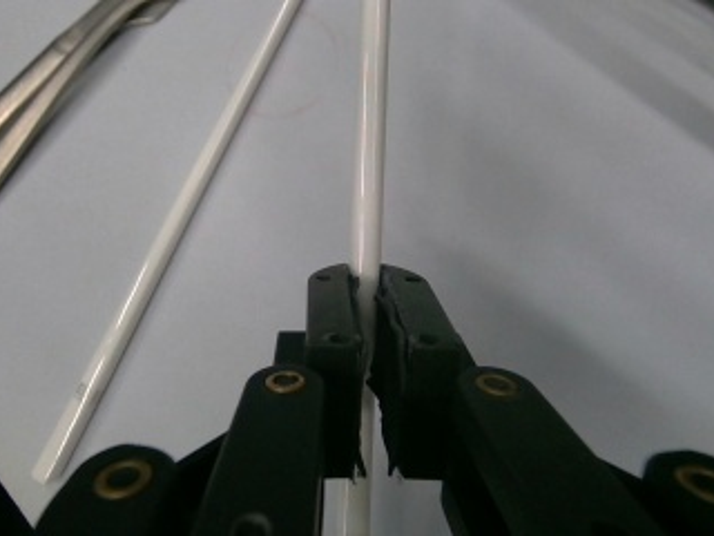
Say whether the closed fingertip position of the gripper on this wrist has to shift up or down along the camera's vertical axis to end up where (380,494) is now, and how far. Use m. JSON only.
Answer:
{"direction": "down", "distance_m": 0.053}

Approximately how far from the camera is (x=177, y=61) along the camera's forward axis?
0.167 meters

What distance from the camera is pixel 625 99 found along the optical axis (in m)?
0.146

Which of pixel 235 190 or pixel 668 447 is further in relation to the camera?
pixel 235 190

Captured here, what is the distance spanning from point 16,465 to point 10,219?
87 millimetres

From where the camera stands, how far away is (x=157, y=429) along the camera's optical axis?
149 millimetres

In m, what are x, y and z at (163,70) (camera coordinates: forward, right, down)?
(0.168, -0.069, -0.071)

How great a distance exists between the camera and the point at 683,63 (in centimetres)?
14.5

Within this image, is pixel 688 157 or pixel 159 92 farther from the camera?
pixel 159 92

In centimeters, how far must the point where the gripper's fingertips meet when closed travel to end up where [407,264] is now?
3.8

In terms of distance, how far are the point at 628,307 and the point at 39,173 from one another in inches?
7.79

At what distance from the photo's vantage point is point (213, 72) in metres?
0.165

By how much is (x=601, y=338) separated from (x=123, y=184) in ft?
0.516

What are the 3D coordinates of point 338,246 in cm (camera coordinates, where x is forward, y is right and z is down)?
(15.0, -0.6, -0.7)

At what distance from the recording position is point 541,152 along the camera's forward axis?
14.6 centimetres

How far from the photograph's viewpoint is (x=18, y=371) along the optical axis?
0.517 ft

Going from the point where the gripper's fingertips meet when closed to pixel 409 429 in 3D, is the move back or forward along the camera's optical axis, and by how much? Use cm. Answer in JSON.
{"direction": "back", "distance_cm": 3.9}

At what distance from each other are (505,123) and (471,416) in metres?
0.110

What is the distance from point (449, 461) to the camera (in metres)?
0.072

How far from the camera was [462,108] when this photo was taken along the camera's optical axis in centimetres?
15.1

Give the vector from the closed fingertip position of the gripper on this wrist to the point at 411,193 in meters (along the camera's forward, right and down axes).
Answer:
(0.037, 0.018, -0.029)

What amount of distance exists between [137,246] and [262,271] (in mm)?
46

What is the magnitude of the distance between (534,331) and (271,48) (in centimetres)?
12.4

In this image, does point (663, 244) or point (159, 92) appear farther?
point (159, 92)

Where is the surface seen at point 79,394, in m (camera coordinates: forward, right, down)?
(0.154, -0.093, 0.042)
